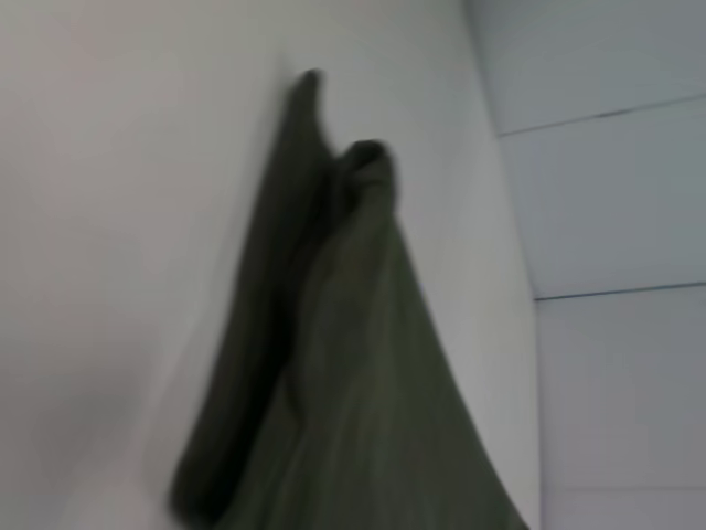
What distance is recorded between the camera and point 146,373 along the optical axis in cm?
19.0

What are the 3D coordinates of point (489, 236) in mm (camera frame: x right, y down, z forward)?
(181, -41, 847)

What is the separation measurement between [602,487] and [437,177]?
614 millimetres

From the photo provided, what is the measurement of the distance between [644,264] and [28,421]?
1.16 m

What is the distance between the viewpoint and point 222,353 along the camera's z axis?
0.751ft

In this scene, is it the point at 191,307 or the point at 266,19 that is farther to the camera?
the point at 266,19

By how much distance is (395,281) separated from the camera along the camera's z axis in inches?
16.48

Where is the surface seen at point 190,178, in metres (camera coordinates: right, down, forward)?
(-0.052, -0.031, 0.226)

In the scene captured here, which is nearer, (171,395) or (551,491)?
(171,395)

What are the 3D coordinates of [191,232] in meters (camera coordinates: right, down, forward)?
(-0.051, -0.012, 0.222)

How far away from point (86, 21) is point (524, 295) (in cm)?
100.9

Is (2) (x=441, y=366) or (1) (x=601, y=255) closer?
(2) (x=441, y=366)

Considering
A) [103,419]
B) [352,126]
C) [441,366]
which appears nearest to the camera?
[103,419]

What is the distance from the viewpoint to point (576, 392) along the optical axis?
1098mm

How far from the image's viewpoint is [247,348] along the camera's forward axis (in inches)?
9.50

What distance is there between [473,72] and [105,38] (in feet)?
2.52

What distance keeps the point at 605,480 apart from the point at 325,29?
2.756ft

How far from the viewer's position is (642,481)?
0.96 meters

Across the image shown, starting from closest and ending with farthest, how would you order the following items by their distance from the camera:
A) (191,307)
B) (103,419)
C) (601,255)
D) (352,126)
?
1. (103,419)
2. (191,307)
3. (352,126)
4. (601,255)

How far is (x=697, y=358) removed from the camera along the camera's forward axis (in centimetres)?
105.4

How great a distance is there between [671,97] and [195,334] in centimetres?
92.1

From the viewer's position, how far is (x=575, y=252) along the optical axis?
3.810 feet

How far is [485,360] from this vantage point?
71.2cm
